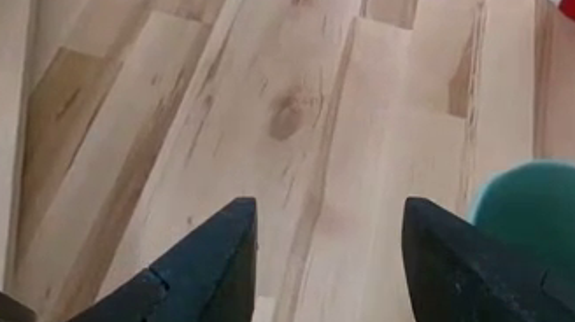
Q1. How far is the surface at (179, 272) from me, looking through this camera?
A: 4 cm B: 7 cm
A1. B

Q2. how far away is the surface at (263, 125) from the camera in this shot
A: 69 cm B: 138 cm C: 275 cm D: 35 cm
A2. D

Q3. How far away from the viewer does the surface at (279, 165) sit?
A: 34 cm B: 22 cm C: 53 cm
A3. A

